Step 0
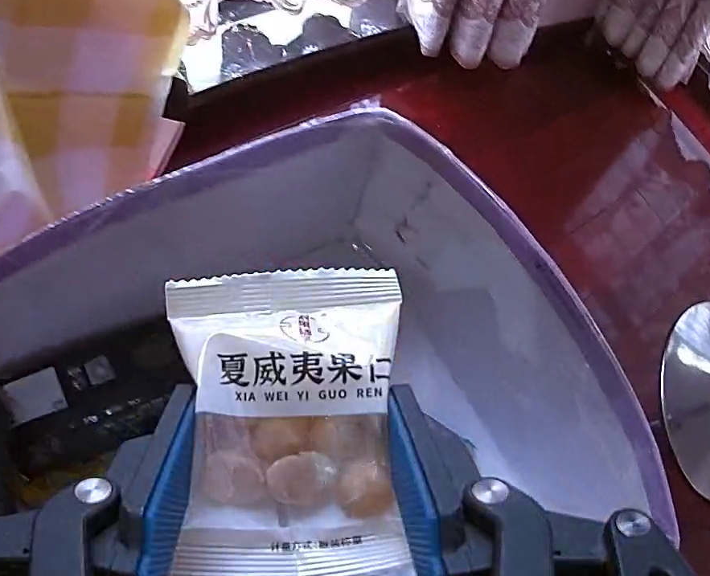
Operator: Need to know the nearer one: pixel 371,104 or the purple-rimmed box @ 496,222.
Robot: the purple-rimmed box @ 496,222
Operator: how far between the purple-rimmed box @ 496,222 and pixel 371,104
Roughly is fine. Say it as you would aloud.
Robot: ninety-two centimetres
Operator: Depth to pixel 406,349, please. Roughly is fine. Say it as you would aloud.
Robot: thirty centimetres
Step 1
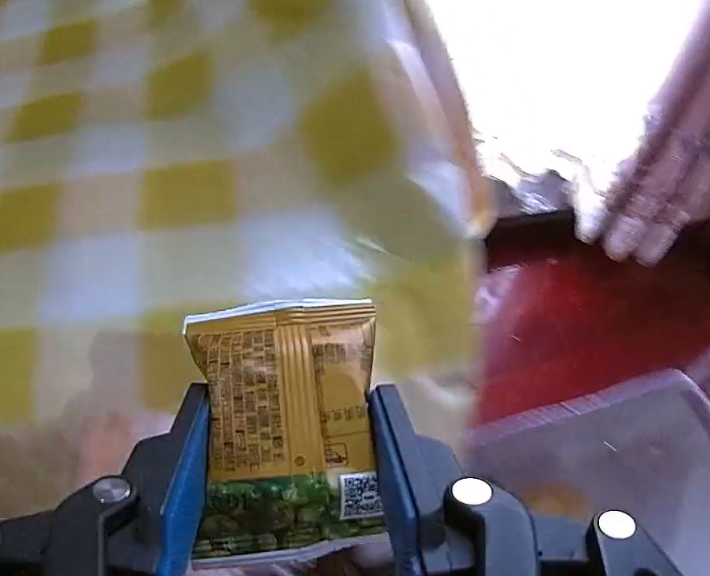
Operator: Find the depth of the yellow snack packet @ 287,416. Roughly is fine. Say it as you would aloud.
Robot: ten centimetres
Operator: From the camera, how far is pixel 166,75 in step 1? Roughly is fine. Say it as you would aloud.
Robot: thirty-four centimetres
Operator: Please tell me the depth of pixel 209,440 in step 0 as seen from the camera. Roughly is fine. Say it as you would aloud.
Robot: ten centimetres
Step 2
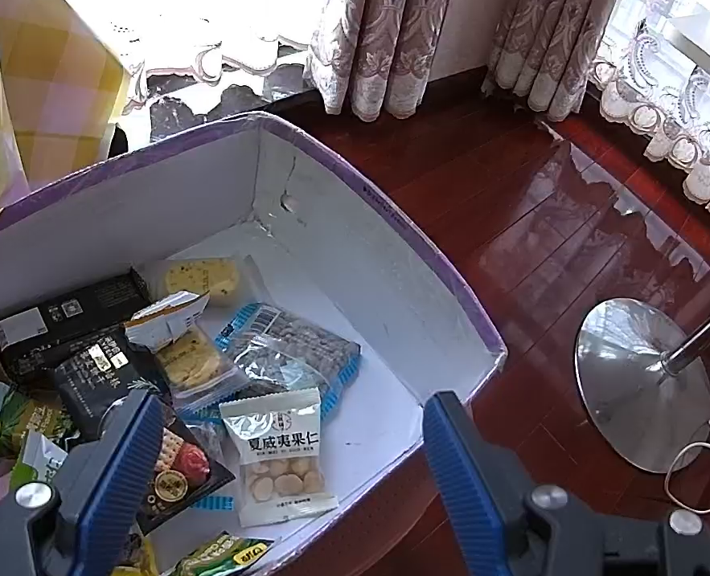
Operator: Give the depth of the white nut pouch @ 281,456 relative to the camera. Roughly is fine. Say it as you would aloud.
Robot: thirty centimetres
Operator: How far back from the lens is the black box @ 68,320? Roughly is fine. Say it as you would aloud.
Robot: thirty-one centimetres
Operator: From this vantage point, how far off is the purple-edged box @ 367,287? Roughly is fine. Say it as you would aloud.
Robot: thirty-six centimetres
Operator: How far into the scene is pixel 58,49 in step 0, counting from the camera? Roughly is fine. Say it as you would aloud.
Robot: twenty-eight centimetres
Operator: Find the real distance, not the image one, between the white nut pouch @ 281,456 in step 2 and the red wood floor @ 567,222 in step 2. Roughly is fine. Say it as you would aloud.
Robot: one hundred twenty-eight centimetres
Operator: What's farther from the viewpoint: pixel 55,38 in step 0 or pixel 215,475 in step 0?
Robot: pixel 55,38 in step 0
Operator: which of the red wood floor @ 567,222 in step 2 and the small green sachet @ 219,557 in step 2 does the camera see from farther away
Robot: the red wood floor
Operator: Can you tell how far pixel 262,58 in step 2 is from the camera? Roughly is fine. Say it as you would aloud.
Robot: one hundred ten centimetres
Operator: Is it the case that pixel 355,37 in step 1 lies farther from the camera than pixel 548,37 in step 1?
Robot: no
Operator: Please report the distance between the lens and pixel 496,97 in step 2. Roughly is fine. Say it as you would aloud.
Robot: one hundred fifty-six centimetres
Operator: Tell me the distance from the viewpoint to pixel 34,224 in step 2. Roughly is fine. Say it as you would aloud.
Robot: twenty-seven centimetres
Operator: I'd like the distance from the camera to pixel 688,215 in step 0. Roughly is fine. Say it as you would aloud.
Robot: one hundred fifteen centimetres
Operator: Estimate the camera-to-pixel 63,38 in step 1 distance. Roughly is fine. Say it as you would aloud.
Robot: thirty-six centimetres
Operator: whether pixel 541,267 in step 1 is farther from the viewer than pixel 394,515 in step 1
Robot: yes
